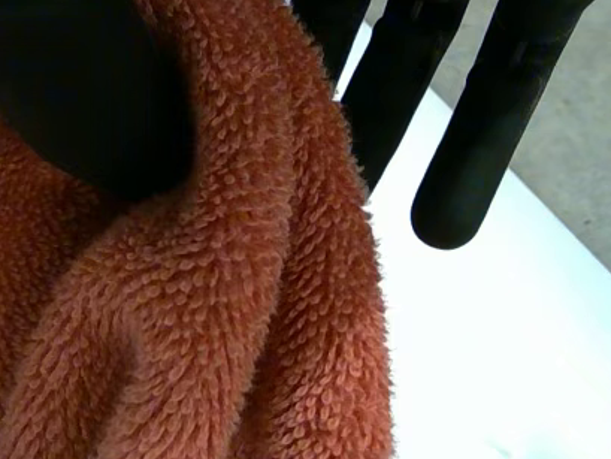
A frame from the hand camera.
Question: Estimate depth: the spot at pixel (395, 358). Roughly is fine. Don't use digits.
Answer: Three hundred millimetres.

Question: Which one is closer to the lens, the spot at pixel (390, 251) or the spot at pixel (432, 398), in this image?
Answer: The spot at pixel (432, 398).

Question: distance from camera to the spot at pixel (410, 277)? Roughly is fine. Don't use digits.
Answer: Three hundred fifty-nine millimetres.

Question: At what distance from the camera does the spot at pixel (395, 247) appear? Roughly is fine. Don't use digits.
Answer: Three hundred seventy-four millimetres.

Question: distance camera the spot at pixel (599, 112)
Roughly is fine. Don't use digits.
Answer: Five hundred ninety-one millimetres.

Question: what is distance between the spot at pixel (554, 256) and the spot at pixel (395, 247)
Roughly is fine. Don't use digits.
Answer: Two hundred forty-four millimetres.

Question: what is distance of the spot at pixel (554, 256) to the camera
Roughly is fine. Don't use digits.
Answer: Five hundred forty-nine millimetres.

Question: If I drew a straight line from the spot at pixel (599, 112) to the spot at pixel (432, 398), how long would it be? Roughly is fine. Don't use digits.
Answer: Four hundred eighteen millimetres.

